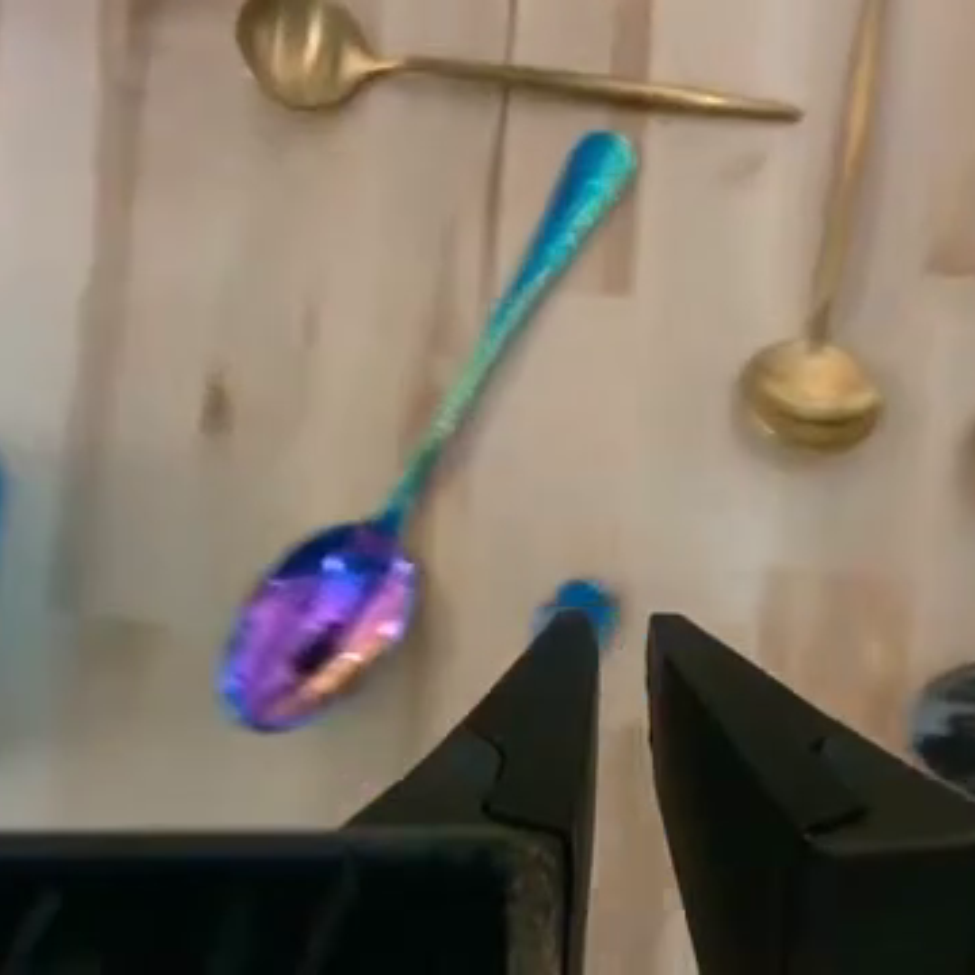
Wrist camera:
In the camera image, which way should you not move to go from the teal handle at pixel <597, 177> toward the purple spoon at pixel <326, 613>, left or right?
right
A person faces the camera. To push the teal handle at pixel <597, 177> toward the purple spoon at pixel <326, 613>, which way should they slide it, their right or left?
right
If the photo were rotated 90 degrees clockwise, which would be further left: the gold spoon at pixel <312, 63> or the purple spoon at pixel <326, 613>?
the purple spoon
